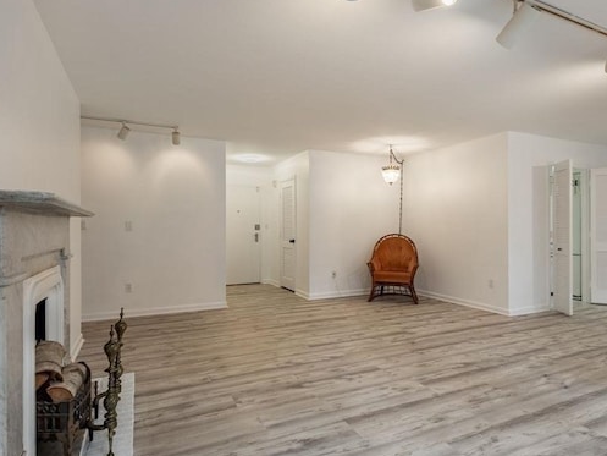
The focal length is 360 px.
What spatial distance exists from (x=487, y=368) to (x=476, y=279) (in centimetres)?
252

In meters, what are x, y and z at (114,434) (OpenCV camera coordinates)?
(-0.99, 1.09, 1.92)

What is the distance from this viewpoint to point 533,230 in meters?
4.93

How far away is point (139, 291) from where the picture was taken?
191 inches

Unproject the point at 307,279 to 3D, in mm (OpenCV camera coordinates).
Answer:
(72, 860, 6038)

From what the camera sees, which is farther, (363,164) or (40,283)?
(363,164)

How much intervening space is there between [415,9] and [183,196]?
4.07 meters

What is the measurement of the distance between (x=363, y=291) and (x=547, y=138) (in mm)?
3659

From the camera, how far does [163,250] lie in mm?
5009

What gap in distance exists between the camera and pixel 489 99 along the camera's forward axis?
3583 millimetres

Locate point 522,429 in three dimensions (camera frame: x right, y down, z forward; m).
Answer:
(1.27, 1.17, 2.04)

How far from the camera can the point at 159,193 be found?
196 inches

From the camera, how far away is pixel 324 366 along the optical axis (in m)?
3.04

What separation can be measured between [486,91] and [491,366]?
2.48m

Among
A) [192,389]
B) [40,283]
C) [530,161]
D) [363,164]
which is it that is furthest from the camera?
[363,164]

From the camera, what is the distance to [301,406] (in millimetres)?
2359

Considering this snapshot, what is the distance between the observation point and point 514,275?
15.6 feet

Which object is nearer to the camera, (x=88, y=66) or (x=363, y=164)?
(x=88, y=66)

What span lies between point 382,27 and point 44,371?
2.65 meters

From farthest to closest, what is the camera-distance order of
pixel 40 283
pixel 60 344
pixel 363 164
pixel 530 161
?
pixel 363 164 > pixel 530 161 > pixel 60 344 > pixel 40 283

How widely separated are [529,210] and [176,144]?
16.0 ft

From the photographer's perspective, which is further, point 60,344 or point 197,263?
point 197,263

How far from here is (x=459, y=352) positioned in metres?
3.31
